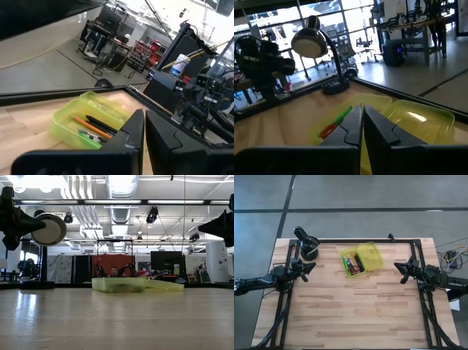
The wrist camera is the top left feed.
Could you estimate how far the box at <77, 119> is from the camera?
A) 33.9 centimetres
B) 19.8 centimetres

A) 33.9 centimetres

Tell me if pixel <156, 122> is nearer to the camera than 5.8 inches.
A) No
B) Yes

B) Yes

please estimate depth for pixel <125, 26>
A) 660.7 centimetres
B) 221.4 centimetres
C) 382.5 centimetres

C) 382.5 centimetres

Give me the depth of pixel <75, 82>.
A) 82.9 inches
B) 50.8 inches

A) 82.9 inches

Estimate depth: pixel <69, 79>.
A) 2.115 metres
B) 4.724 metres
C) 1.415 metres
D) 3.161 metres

A) 2.115 metres

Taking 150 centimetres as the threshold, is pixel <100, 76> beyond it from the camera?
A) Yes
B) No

A) Yes

